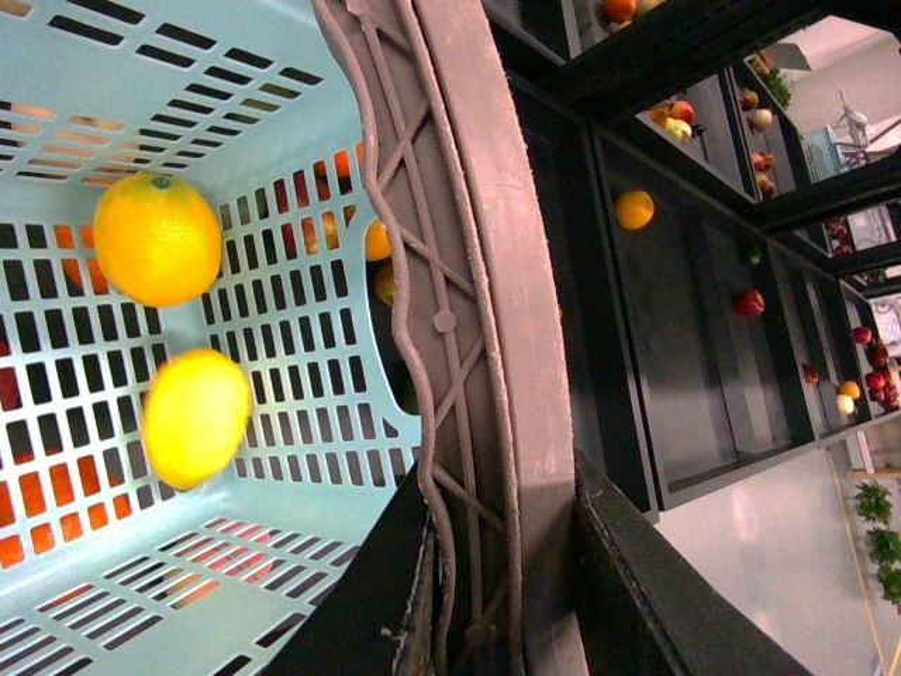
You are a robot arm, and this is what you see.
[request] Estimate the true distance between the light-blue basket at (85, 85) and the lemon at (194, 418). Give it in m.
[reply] 0.167 meters
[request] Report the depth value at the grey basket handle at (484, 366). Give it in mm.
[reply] 81 millimeters
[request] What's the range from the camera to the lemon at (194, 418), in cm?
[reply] 30.6 centimeters
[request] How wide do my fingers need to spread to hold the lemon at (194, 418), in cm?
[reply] 6.0 centimeters
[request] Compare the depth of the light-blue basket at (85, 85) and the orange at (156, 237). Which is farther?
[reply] The orange
